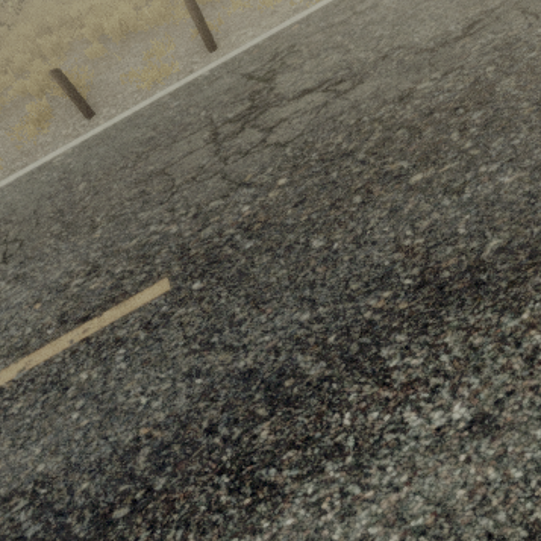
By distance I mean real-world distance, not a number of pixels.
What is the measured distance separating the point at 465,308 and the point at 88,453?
149 inches

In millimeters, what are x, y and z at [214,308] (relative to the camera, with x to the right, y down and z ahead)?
(-593, 371, 5199)

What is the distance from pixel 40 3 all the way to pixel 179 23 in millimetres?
4104

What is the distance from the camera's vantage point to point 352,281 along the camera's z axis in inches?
192

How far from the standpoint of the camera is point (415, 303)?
4.57 meters

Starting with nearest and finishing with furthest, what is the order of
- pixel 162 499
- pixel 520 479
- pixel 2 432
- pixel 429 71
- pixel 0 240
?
pixel 520 479 → pixel 162 499 → pixel 2 432 → pixel 429 71 → pixel 0 240

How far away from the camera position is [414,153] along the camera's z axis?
211 inches

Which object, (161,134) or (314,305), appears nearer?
(314,305)

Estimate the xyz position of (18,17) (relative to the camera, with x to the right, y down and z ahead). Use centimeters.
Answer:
(-610, -616, 1110)

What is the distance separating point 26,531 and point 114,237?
317 cm

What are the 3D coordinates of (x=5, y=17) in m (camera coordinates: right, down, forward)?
(-6.39, -6.12, 11.02)

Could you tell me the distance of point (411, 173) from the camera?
17.2 ft

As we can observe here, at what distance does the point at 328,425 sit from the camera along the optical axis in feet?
14.2

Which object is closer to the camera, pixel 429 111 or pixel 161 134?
pixel 429 111

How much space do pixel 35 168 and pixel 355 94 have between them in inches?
203

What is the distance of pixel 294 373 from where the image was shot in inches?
182

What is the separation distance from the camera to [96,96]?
335 inches

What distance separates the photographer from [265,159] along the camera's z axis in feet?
19.8

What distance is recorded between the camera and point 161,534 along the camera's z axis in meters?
4.35

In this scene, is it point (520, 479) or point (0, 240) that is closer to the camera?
point (520, 479)

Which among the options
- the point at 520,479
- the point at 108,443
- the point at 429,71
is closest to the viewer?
the point at 520,479

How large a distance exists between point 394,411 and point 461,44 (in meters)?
4.65

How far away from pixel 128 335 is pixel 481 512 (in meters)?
3.63
